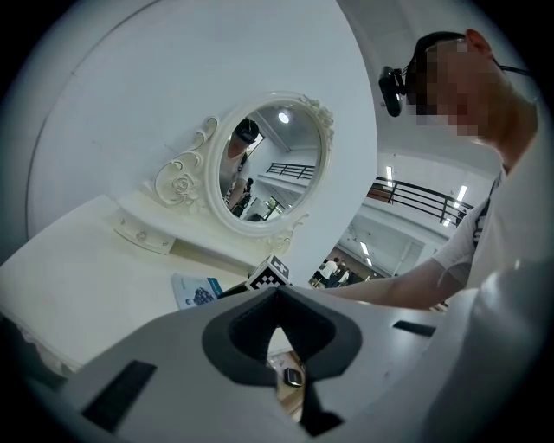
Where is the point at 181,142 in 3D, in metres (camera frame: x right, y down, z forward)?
(-0.288, -0.243, 0.310)

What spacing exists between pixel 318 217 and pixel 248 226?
44.3 cm

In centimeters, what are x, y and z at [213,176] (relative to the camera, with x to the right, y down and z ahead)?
(-20.6, -15.1, 39.2)

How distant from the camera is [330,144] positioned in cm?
58.2

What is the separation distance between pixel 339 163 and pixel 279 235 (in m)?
0.550

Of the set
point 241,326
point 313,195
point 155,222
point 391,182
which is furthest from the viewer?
point 391,182

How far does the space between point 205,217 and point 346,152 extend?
0.836 meters

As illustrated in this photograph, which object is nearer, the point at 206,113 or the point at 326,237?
the point at 206,113

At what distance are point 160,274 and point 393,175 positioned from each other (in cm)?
558.9

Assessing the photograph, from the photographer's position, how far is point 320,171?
0.642 metres

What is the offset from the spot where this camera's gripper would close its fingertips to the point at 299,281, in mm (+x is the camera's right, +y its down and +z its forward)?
(176, 429, 883)

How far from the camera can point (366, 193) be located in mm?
1090

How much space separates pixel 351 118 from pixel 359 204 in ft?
2.419

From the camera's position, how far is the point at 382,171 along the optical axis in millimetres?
3742

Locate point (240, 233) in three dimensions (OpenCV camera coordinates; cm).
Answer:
(-15.0, 4.6, 53.0)

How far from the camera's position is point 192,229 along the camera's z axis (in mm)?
376

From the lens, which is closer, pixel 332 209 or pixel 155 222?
pixel 155 222

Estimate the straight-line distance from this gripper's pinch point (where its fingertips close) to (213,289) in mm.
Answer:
327

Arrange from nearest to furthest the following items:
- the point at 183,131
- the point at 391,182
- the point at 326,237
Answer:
the point at 183,131
the point at 326,237
the point at 391,182

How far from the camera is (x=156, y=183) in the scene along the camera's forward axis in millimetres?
302

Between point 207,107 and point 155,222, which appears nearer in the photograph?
point 155,222

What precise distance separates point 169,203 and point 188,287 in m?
0.265

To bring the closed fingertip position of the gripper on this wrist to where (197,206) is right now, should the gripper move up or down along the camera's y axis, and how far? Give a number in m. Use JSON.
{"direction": "up", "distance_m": 0.108}

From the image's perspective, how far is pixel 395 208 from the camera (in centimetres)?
213.6

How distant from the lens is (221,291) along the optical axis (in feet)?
1.151

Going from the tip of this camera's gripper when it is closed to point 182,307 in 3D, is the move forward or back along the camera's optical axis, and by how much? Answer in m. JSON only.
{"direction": "forward", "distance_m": 0.105}

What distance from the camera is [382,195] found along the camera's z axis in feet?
8.515
